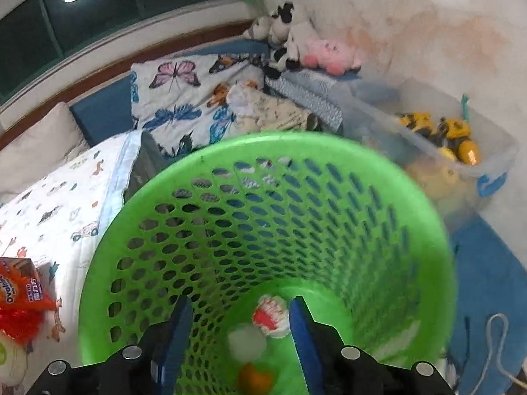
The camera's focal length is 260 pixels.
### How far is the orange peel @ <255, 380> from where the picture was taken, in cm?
30.0 cm

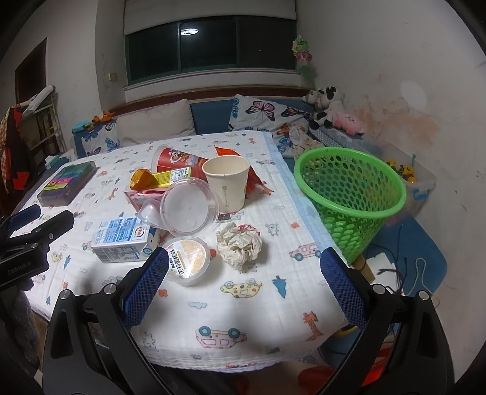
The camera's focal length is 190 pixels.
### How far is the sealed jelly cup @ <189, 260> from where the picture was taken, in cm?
21.5 cm

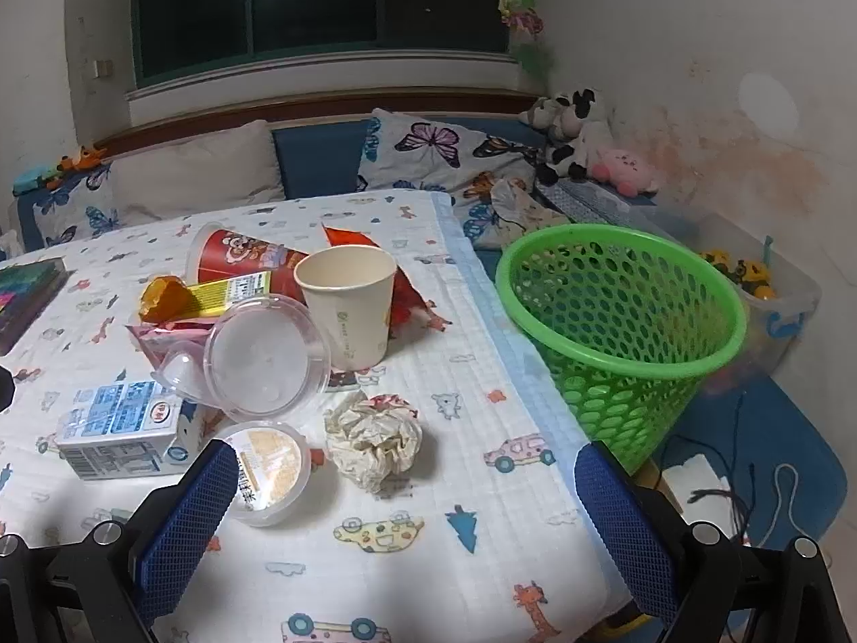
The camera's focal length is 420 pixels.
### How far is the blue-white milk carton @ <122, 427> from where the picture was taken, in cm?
22.3 cm

